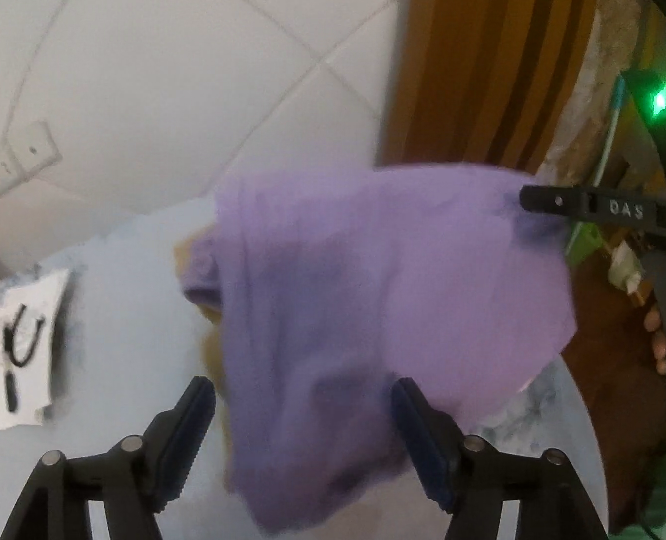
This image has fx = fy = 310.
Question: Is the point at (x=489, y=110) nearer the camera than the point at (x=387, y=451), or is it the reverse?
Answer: The point at (x=387, y=451)

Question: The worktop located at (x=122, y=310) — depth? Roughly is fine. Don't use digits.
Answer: Twenty-eight centimetres

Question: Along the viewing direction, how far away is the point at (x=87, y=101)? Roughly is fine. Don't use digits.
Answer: Thirty centimetres

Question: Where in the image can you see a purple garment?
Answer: (x=375, y=310)

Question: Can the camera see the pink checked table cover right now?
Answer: Nope

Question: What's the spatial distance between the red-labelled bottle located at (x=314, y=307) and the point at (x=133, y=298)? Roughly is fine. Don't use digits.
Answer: Not in the image

